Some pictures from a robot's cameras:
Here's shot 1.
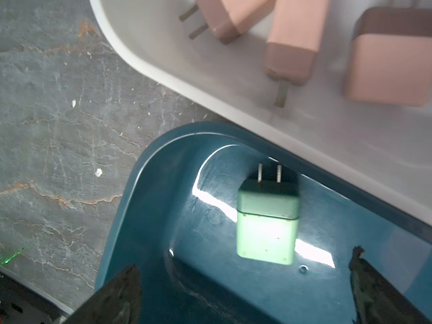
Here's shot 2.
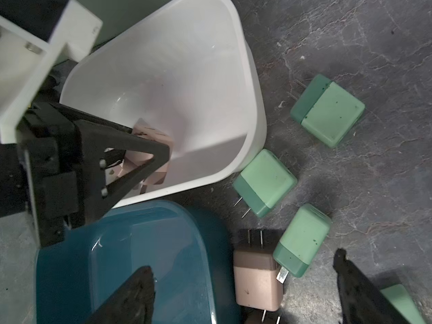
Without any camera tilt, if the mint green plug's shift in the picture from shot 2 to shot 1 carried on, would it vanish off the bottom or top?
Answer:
bottom
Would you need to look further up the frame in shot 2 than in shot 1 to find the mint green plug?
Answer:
yes
